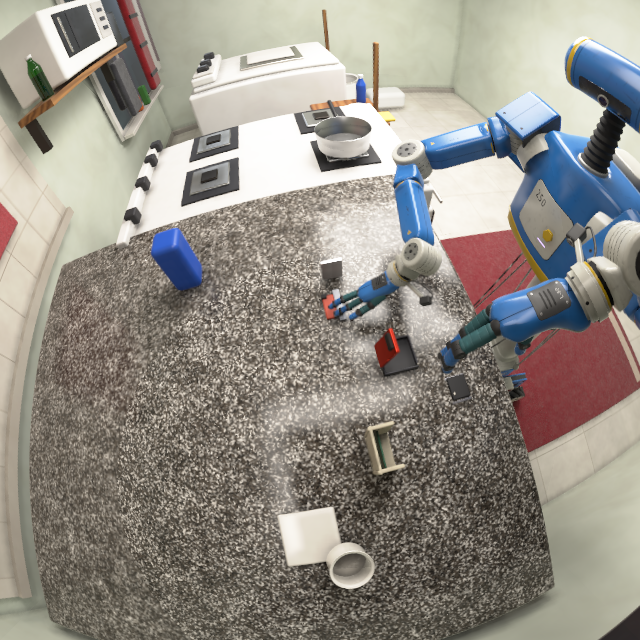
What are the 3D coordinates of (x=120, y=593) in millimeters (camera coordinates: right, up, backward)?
(-545, -748, -509)

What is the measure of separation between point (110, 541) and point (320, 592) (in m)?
0.580

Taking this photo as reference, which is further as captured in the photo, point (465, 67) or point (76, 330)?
point (465, 67)

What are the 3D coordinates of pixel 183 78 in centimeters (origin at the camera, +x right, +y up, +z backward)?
(-160.2, 283.4, -271.9)

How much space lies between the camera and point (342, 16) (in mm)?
2405

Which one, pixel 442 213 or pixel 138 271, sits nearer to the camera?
pixel 138 271

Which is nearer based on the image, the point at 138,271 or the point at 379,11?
the point at 138,271

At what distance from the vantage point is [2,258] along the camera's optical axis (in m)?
0.860

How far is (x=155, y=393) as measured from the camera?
0.788 m

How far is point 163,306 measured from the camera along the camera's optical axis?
3.027ft

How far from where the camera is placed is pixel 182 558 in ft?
1.882

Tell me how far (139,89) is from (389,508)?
3.587 m

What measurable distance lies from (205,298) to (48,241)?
1.148 meters

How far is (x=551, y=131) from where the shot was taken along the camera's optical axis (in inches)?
19.84

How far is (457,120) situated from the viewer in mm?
2945

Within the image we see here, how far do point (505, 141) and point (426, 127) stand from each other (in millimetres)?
2874

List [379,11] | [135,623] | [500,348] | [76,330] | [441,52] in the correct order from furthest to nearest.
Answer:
[441,52]
[379,11]
[500,348]
[76,330]
[135,623]

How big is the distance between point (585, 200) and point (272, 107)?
215.6cm

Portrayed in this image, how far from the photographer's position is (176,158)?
1405 mm

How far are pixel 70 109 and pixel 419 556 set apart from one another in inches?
110.58

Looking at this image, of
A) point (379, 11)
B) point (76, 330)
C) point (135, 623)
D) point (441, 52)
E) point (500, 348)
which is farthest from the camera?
point (441, 52)

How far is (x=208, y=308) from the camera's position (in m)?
0.902

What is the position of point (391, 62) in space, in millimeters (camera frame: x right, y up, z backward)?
(901, 3244, -3000)
